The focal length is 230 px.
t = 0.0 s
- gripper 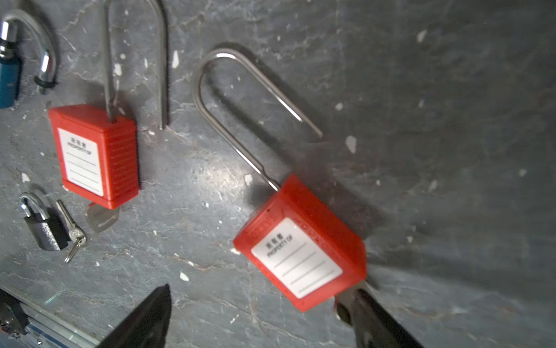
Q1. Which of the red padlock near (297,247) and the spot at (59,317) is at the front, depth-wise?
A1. Should be the red padlock near (297,247).

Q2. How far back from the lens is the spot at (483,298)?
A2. Approximately 0.103 m.

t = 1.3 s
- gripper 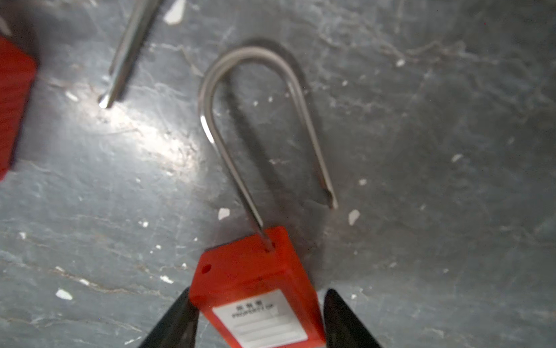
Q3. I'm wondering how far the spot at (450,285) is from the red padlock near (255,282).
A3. 0.097 m

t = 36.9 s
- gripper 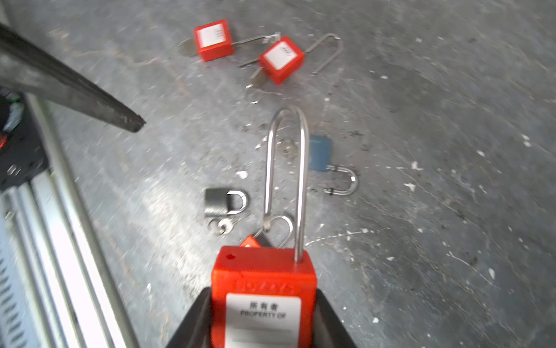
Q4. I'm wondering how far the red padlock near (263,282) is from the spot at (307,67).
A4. roughly 0.283 m

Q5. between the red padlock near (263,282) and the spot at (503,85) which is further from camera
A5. The spot at (503,85), I'd say.

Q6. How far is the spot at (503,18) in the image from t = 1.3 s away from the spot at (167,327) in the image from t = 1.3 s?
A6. That's roughly 0.121 m.

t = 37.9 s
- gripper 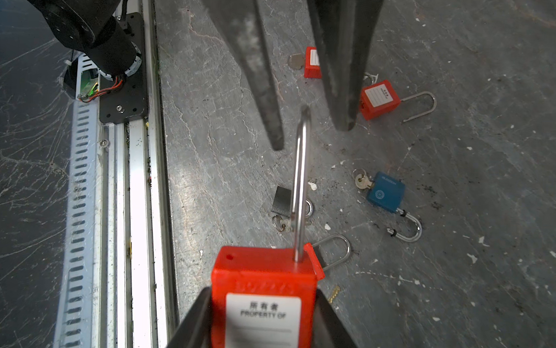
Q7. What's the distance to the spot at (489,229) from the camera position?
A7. The spot at (489,229) sits about 0.295 m away.

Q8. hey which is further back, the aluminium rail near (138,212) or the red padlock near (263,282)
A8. It's the aluminium rail.

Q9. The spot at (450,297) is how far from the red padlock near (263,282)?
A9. Roughly 0.289 m in a straight line.

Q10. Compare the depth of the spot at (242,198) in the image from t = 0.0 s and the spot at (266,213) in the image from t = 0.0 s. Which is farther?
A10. The spot at (242,198) in the image from t = 0.0 s is the more distant one.

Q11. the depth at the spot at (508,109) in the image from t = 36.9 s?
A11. I'd estimate 0.292 m.

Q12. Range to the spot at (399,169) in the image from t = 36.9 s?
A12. 0.279 m.

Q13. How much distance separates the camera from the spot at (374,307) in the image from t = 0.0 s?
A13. Somewhere near 0.089 m.

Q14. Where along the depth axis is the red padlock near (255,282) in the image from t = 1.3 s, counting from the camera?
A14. I'd say 0.075 m.

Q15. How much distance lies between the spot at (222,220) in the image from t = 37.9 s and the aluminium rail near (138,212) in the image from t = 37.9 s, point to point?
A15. Best guess: 0.114 m.

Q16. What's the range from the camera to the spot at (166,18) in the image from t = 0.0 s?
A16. Depth: 0.093 m.

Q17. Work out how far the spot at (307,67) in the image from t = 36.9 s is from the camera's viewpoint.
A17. 0.305 m, roughly.

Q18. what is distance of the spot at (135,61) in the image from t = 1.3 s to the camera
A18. It's roughly 0.060 m from the lens.

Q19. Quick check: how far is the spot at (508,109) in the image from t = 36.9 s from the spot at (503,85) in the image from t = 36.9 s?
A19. That's roughly 0.030 m.

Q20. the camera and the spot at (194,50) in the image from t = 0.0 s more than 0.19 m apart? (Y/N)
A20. N.

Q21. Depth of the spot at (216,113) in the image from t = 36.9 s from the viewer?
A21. That's 0.294 m.

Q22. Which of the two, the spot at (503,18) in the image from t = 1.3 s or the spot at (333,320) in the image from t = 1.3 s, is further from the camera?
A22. The spot at (333,320) in the image from t = 1.3 s is further.

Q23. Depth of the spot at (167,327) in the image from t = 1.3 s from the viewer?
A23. Roughly 0.065 m.

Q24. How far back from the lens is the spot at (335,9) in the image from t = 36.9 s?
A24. Around 0.322 m.

